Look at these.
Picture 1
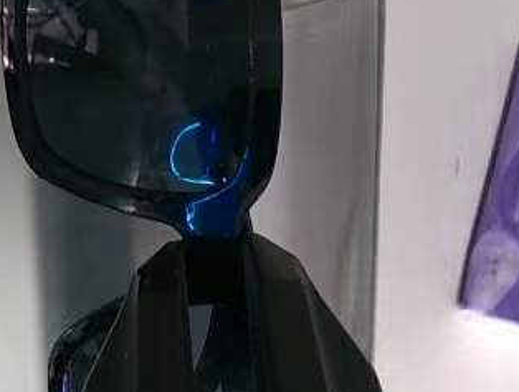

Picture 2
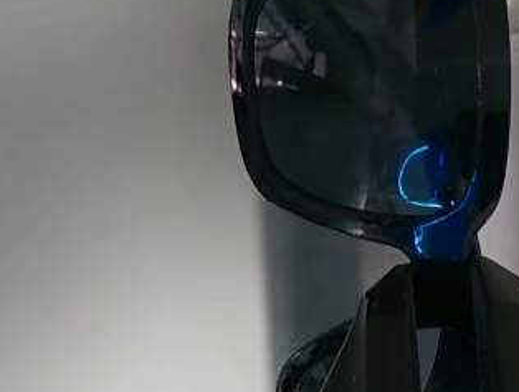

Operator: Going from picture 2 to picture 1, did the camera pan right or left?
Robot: right
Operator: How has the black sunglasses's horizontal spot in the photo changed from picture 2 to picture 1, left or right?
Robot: left
